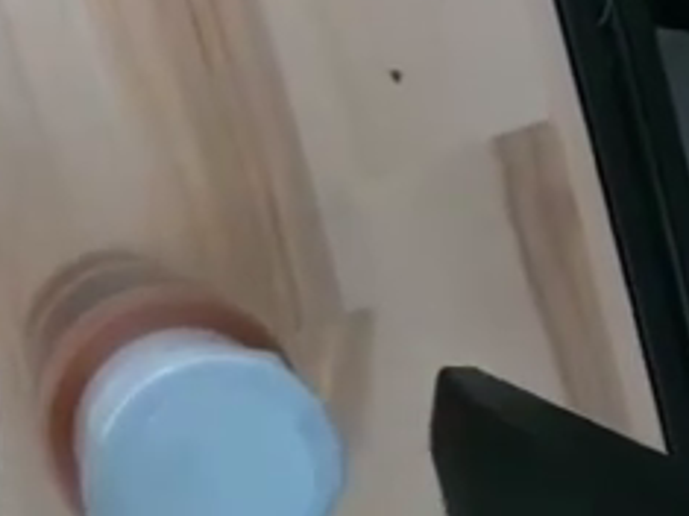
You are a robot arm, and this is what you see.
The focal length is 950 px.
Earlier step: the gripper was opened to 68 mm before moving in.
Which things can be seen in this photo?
A reddish-brown container with a pale cap, a wooden surface with a small dark spot, a black gripper finger and a black edge on the right.
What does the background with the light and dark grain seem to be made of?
Wood
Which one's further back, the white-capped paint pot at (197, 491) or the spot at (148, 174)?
the spot at (148, 174)
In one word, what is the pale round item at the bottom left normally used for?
Sealing
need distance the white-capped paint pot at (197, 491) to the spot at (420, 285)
12.2 centimeters
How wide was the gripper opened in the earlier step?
68 mm
